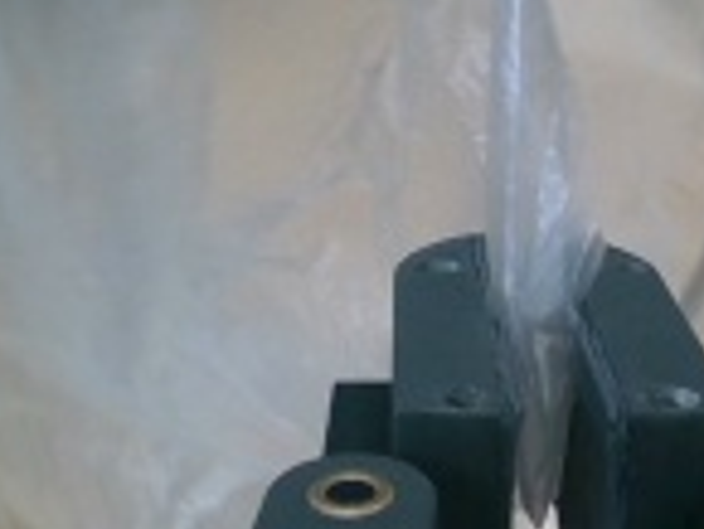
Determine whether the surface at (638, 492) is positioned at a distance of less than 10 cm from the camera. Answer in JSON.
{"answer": true}
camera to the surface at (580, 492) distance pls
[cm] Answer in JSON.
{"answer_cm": 9.0}
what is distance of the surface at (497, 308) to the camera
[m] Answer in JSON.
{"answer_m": 0.106}
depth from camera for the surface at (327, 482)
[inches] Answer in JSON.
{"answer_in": 3.0}
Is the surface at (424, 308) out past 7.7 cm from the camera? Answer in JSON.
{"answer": true}
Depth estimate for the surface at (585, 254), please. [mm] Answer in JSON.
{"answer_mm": 114}
